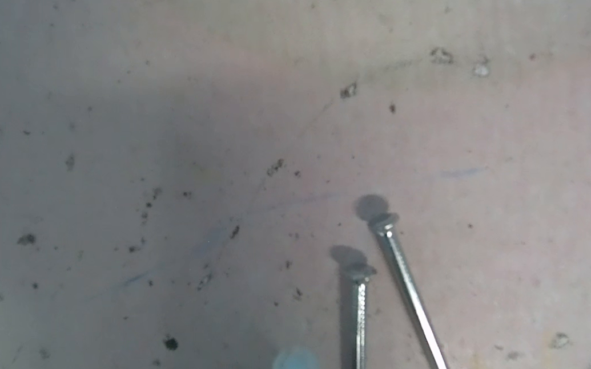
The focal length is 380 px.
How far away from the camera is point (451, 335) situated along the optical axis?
0.092 metres

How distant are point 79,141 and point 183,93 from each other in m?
0.026

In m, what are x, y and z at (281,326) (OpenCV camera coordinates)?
(-0.003, 0.032, 0.092)

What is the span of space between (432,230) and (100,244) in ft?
0.252

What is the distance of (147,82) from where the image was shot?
84 mm

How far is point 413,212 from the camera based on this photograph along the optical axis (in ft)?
0.289

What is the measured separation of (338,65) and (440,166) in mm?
31

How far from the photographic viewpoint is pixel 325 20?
0.082 meters

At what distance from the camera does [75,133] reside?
85 millimetres

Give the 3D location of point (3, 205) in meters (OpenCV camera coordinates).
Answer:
(-0.067, 0.004, 0.088)

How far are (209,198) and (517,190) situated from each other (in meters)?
0.070

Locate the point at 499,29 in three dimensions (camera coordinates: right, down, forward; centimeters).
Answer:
(4.3, -3.1, 8.3)

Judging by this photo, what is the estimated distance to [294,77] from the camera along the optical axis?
8.4cm

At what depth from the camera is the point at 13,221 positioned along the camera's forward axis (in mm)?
88

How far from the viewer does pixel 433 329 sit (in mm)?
92

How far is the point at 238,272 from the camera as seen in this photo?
9.0cm

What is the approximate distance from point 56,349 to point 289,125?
0.076 m

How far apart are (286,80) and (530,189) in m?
0.060
